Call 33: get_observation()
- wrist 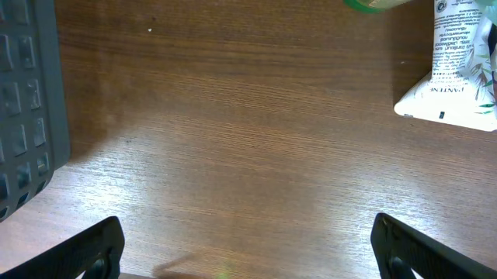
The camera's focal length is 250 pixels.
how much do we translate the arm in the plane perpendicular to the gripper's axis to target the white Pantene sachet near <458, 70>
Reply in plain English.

It needs 16.1 cm to the right and 3.6 cm up.

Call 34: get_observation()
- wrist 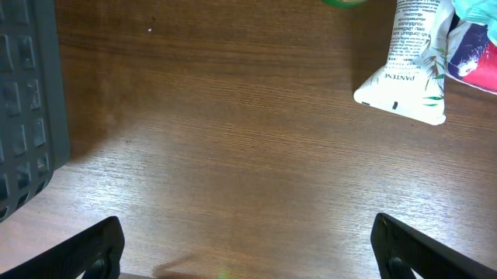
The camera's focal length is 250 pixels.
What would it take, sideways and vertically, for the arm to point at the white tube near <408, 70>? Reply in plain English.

I'd say 12.4 cm to the right and 3.6 cm up.

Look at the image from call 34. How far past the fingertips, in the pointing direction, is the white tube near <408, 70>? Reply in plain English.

Something like 12.7 cm.

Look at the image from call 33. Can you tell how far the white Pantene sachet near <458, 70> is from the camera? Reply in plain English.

Roughly 19.1 cm from the viewpoint.

